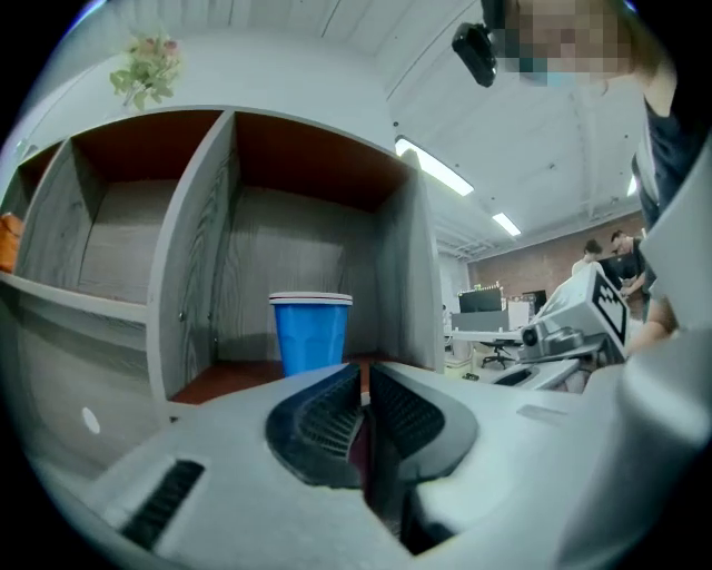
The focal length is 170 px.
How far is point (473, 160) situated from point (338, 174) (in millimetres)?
2546

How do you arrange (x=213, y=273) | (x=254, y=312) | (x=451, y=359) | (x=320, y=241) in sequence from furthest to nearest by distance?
(x=451, y=359) → (x=320, y=241) → (x=254, y=312) → (x=213, y=273)

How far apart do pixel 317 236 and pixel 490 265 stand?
562.9 centimetres

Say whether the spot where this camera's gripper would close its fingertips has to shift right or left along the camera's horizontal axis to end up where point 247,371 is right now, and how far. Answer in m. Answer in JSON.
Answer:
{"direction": "left", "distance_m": 0.136}

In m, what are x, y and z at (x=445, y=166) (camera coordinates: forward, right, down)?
(1.410, 0.889, -1.206)

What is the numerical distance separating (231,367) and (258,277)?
0.125 metres

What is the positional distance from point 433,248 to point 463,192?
2252mm

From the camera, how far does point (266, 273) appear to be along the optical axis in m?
0.227

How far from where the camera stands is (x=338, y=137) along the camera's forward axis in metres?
0.165

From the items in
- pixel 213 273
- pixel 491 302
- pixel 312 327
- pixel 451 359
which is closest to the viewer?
pixel 312 327

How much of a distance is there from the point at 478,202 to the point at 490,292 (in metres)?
1.799

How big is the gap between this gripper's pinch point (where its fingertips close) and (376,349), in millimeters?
187

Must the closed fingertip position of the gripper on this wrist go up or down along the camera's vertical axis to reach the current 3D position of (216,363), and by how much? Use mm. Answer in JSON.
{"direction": "down", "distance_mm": 48}

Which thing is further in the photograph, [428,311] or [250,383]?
[428,311]

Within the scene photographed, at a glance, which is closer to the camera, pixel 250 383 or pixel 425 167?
pixel 250 383

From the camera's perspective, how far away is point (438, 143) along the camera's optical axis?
1506 mm

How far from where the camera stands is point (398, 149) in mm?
1279

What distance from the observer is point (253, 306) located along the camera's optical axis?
21.1 centimetres

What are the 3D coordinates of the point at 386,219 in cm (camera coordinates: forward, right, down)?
(28.4, 4.9, -11.3)

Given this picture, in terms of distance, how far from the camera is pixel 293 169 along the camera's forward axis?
21.1cm

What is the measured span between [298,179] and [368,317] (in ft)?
0.846

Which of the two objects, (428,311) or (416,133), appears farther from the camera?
(416,133)

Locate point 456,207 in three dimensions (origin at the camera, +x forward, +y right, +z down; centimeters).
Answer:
(268.3, 179.4, -139.6)

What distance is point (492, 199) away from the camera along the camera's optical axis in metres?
2.348

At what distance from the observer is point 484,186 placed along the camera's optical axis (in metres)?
2.076

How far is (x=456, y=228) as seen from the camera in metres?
3.357

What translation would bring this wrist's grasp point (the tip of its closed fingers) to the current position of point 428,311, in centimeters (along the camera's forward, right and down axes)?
(8.4, 7.7, -1.9)
